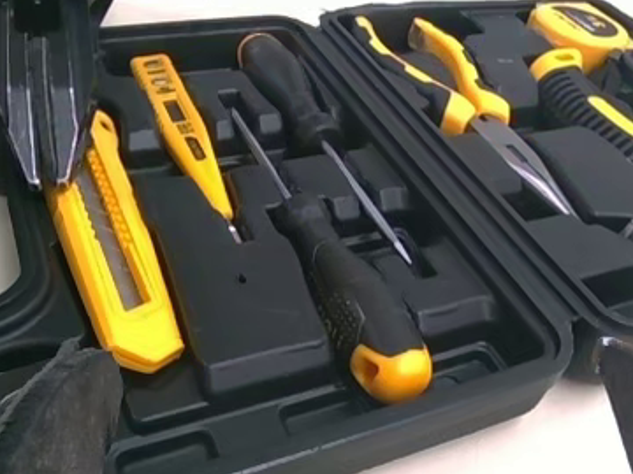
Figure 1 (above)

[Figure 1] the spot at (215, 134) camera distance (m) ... 0.282
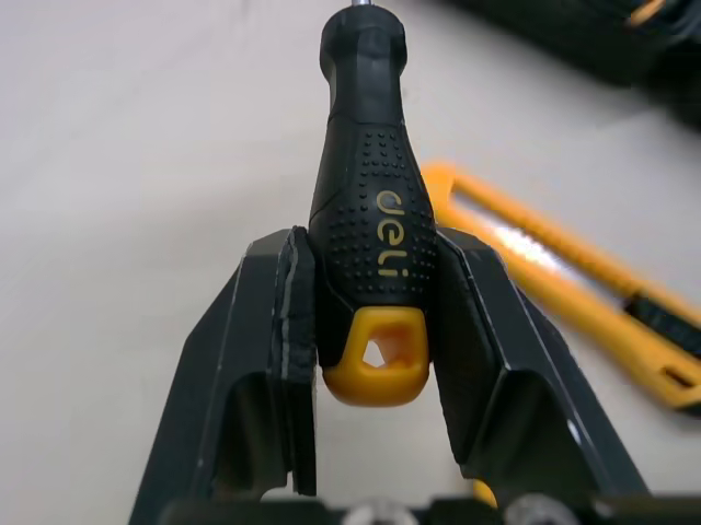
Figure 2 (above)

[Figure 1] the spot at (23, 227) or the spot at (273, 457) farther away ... spot at (23, 227)
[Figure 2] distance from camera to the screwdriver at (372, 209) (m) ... 0.078
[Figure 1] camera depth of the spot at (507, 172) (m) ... 0.278
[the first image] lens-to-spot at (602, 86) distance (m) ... 0.350
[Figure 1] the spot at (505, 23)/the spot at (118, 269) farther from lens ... spot at (505, 23)
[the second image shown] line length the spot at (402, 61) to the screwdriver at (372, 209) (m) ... 0.045
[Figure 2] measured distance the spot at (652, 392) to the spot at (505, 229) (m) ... 0.078
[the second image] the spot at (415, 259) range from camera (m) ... 0.076
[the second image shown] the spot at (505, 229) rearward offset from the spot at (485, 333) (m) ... 0.120
